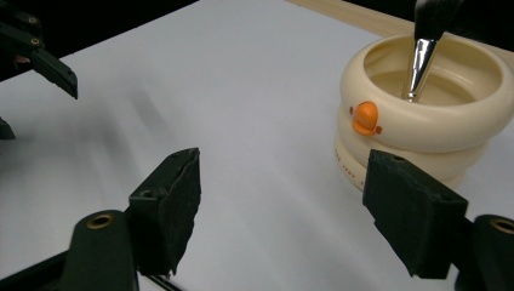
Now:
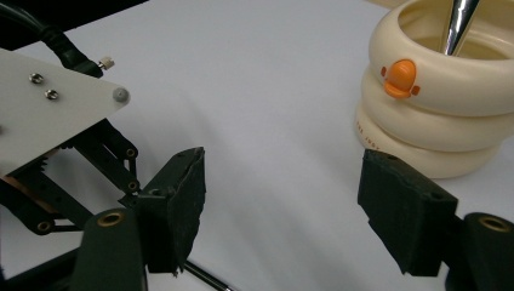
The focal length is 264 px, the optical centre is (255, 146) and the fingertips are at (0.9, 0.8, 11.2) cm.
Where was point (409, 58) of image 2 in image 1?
[371, 101]
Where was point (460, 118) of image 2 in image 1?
[421, 153]
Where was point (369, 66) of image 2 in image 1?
[340, 103]
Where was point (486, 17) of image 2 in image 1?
[448, 55]
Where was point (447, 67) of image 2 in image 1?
[405, 110]
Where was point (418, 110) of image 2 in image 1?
[385, 146]
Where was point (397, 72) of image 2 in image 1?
[361, 113]
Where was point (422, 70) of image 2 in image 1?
[383, 113]
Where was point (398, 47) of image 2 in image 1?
[363, 90]
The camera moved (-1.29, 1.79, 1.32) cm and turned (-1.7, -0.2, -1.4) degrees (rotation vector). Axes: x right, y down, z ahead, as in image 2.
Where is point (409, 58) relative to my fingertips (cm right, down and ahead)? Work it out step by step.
In image 1: (371, 101)
Lens distortion: small
With the camera's turn undone = (371, 101) rotated by (1.7, 0.2, 1.4) degrees = (374, 96)
Disparity in y = 96 - 58 = 38 px
Pixels from centre = 96 - 146 = -50 px
Depth = (focal length × move down - pixels from centre × move ahead) / disparity = (264 × 1.79 - (-50) × 1.32) / 38 = (472.56 - (-66)) / 38 = 538.56 / 38 = 14.2 cm
Right of the camera = (x - centre x) × depth / focal length = (409 - 255) × 14.2 / 264 = 8.3 cm
Down from the camera = (y - centre y) × depth / focal length = (58 - 146) × 14.2 / 264 = -4.7 cm
Offset = (right, down, depth) - fingertips = (8.3, -4.7, 14.2) - (0.9, 0.8, 11.2) = (7.4, -5.5, 3.0) cm
Is that point where the fingertips would close? no
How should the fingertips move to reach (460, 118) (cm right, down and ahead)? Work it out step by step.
In image 1: (421, 153)
Lens distortion: small
With the camera's turn undone = (421, 153) rotated by (1.7, 0.2, 1.4) degrees = (422, 149)
Disparity in x = 422 - 460 = -38 px
Pixels from centre = 422 - 255 = 167 px
Depth = (focal length × move right - pixels from centre × move ahead) / disparity = (264 × (-1.29) - 167 × 1.32) / (-38) = (-340.56 - 220.44) / (-38) = -561 / (-38) = 14.8 cm
Right of the camera = (x - centre x) × depth / focal length = (460 - 255) × 14.8 / 264 = 11.5 cm
Down from the camera = (y - centre y) × depth / focal length = (118 - 146) × 14.8 / 264 = -1.6 cm
Offset = (right, down, depth) - fingertips = (11.5, -1.6, 14.8) - (0.9, 0.8, 11.2) = (10.6, -2.4, 3.6) cm
Is that point where the fingertips would close? no
